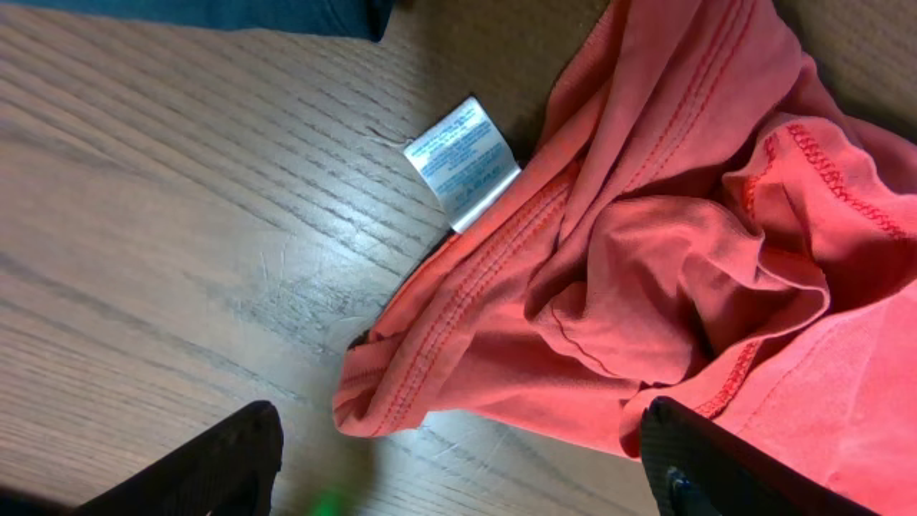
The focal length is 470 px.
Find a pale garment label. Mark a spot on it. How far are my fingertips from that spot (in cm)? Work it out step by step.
Where the fingertips would meet: pixel (457, 423), depth ~ 9.5 cm
Pale garment label: pixel (463, 159), depth ~ 16.9 cm
Forward = object depth - fingertip depth = 16.9 - 9.5 = 7.4 cm
Right of the fingertips ~ 0.1 cm
Down from the fingertips ~ -7.0 cm
Distance = sqrt(forward**2 + right**2 + down**2) = sqrt(7.4**2 + 0.1**2 + (-7.0)**2) = 10.2 cm
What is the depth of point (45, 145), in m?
0.170
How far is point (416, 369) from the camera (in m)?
0.160
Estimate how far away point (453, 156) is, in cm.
16.9
